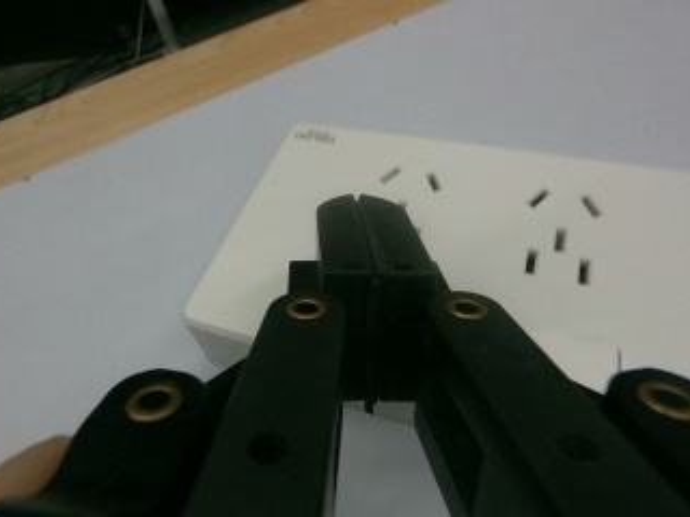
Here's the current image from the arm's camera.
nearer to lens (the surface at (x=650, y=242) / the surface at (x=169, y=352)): The surface at (x=650, y=242).
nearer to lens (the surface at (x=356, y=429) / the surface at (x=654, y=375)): The surface at (x=654, y=375).
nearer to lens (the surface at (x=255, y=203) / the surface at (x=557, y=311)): The surface at (x=557, y=311).
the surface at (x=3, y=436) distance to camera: 13.9 centimetres.
